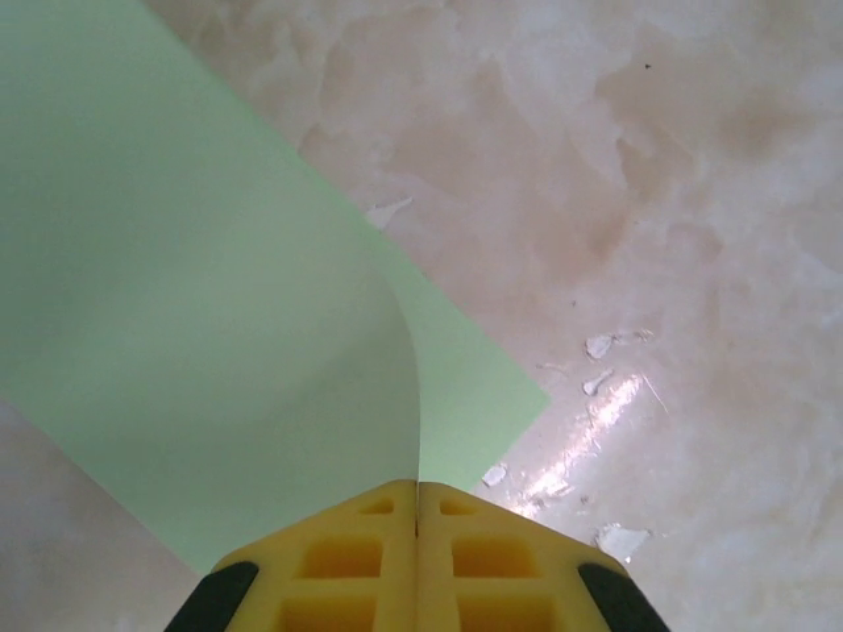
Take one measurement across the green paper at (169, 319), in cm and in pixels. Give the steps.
Actual span: about 9.8 cm
Edge pixels: (57, 440), (311, 169)
Span in the image = sqrt((311 - 57)^2 + (440 - 169)^2) = 371 px
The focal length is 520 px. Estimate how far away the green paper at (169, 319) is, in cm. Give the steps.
Distance = focal length * actual span / span in the image = 520 * 9.8 / 371 = 13.7 cm
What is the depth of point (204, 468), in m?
0.136
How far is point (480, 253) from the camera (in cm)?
14.6
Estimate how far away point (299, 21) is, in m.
0.143
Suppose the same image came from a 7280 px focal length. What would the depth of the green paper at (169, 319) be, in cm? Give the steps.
Distance = focal length * actual span / span in the image = 7280 * 9.8 / 371 = 192.3 cm
